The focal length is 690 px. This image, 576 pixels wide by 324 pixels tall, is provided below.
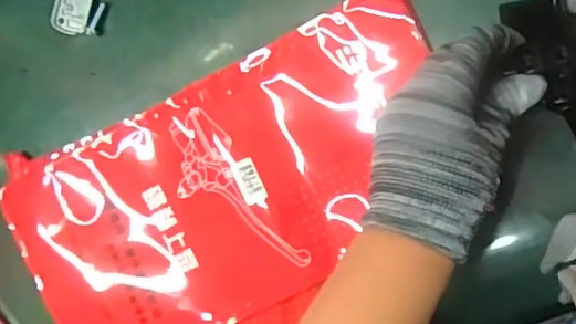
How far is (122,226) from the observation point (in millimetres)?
538

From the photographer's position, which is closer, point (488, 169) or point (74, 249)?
point (488, 169)

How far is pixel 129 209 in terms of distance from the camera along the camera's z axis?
0.536 metres

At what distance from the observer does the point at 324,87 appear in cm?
47.9

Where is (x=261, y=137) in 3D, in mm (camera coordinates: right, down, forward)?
(-16, -18, 488)

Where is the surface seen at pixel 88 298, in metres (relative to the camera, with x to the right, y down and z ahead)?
(-0.136, 0.094, 0.539)

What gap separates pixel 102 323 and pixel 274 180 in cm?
16.3

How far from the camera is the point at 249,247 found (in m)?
0.498

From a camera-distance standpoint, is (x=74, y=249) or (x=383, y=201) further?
(x=74, y=249)

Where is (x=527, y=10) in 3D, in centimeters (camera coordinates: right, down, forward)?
(15.1, -9.5, 40.9)

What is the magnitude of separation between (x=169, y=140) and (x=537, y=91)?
0.879 ft

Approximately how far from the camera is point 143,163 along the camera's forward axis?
52.9 centimetres

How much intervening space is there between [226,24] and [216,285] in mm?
187

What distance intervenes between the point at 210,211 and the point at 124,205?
0.225 ft

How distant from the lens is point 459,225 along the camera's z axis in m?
0.360

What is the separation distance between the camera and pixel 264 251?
0.494m

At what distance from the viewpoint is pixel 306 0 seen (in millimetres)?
499

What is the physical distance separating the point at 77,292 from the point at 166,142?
0.123 m

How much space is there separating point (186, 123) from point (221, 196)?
5.8 centimetres

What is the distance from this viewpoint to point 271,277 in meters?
0.496
